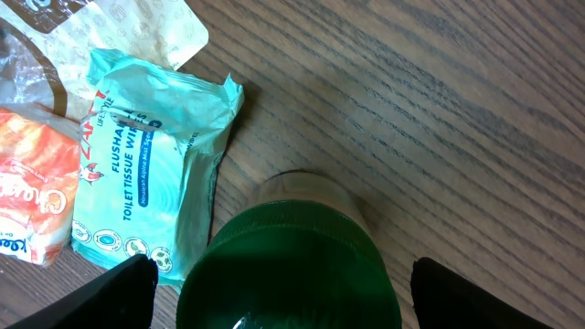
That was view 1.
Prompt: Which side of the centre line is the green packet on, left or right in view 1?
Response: left

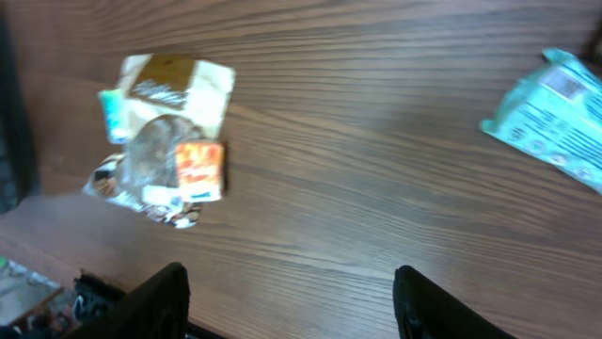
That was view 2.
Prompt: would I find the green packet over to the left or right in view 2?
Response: right

